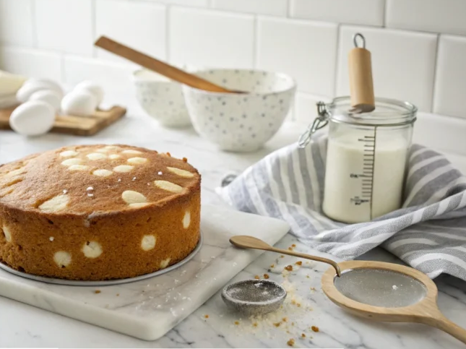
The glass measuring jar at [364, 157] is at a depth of 111.8 cm.
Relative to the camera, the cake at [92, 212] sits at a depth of 97.2 cm.
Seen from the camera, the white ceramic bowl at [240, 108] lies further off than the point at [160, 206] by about 32.0 cm.
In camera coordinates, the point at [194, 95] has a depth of 131.9 cm.
